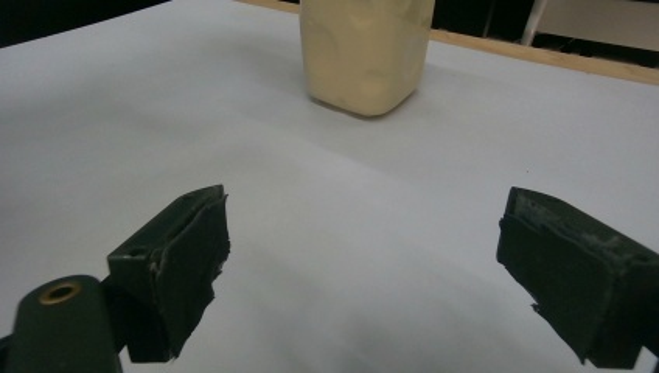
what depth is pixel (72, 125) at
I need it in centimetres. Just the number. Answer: 28.6
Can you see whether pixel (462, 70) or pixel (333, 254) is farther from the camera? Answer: pixel (462, 70)
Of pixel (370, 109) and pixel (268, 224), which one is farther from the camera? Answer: pixel (370, 109)
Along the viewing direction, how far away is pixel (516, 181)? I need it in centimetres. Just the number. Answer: 21.5
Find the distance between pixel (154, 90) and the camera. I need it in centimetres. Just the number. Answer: 32.5
